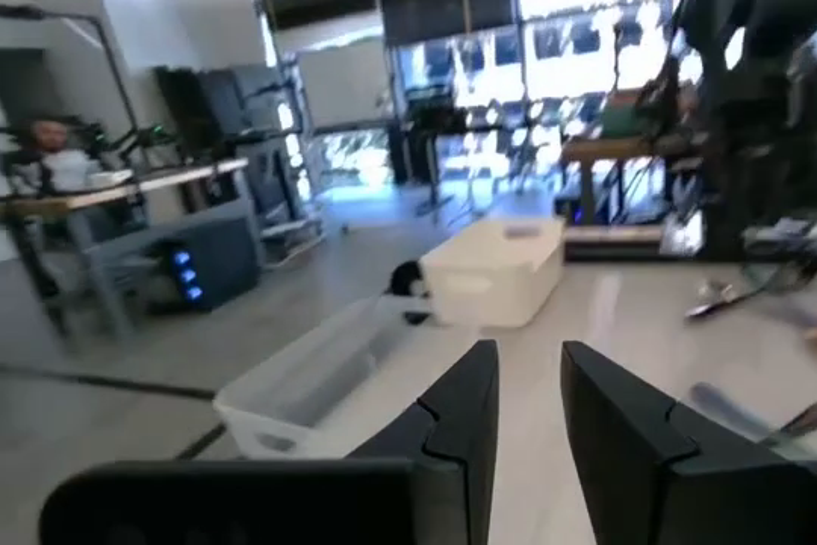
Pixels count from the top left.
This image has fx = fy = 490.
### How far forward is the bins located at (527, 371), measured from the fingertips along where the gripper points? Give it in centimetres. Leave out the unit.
33.5

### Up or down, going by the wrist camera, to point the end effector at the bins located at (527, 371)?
down

